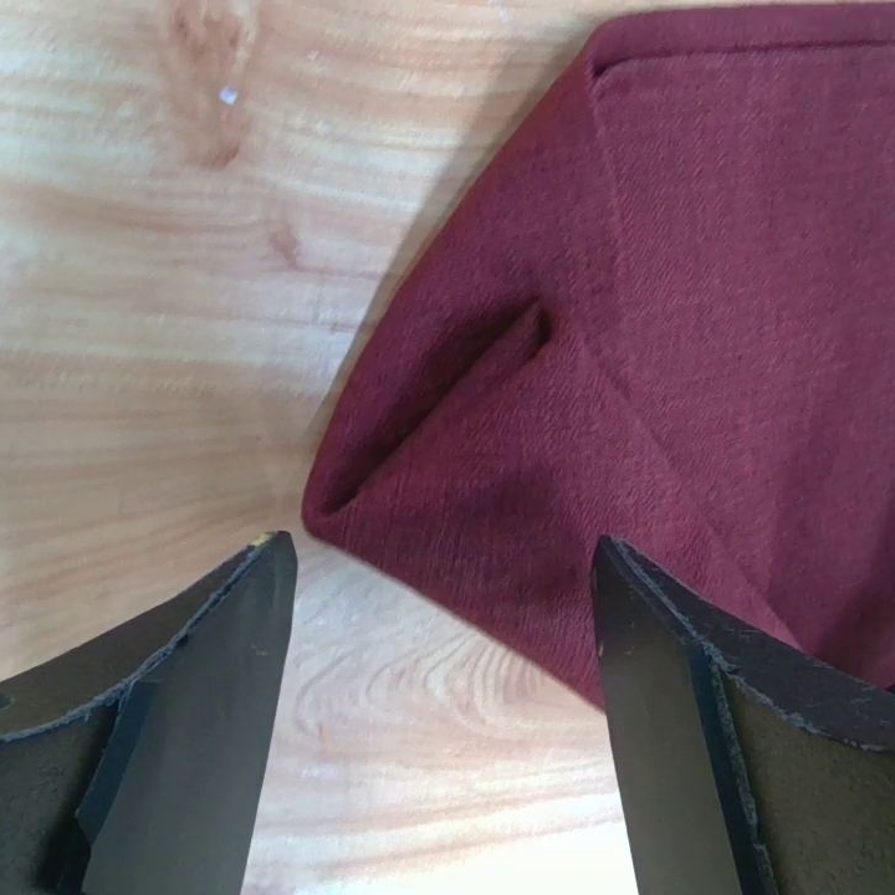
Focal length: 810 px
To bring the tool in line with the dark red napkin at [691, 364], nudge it right.
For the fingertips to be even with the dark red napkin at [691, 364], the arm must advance 2.4 in.
